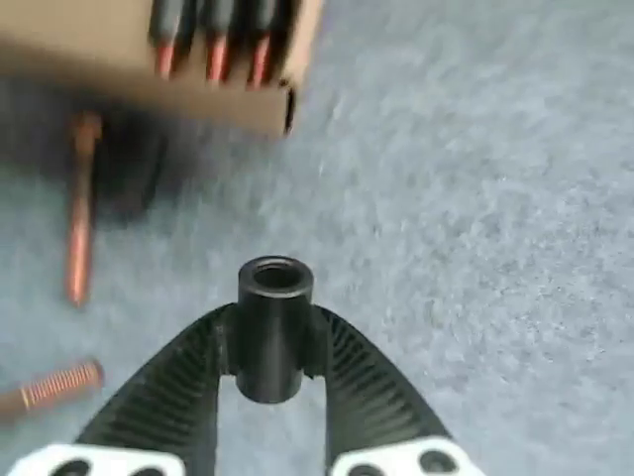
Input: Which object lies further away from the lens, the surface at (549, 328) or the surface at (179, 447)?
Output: The surface at (549, 328).
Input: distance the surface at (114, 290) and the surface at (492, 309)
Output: About 174 mm.
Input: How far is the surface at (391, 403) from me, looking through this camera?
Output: About 90 mm.
